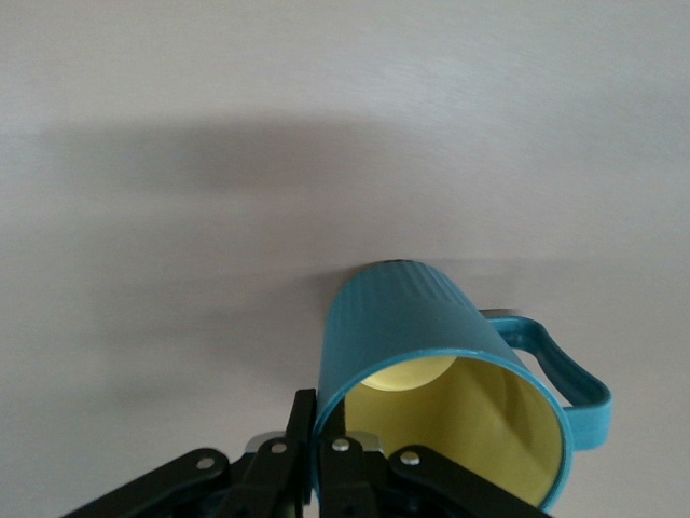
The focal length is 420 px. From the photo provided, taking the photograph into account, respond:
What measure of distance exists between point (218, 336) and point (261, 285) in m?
0.037

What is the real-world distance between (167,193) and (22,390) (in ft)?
0.458

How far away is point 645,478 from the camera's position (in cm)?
24.3

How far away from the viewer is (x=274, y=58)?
174 mm

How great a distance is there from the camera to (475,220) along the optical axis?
0.642ft

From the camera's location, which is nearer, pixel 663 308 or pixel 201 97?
pixel 201 97

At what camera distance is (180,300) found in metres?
0.207

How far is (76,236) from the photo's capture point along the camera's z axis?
197mm

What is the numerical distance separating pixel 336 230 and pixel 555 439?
0.120 m

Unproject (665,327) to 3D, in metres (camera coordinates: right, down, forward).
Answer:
(0.164, 0.034, 0.213)

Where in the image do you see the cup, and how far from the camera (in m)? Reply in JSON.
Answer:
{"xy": [431, 367], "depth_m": 0.221}

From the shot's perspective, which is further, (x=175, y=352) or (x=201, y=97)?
(x=175, y=352)

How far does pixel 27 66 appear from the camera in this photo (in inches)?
6.86

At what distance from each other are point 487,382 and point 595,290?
7.4 centimetres

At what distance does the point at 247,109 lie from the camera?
0.591 feet

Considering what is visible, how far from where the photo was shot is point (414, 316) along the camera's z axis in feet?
0.474

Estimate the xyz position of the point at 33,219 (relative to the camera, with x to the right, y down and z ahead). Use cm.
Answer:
(-14.7, -1.9, 19.4)

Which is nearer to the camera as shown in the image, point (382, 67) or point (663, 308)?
point (382, 67)
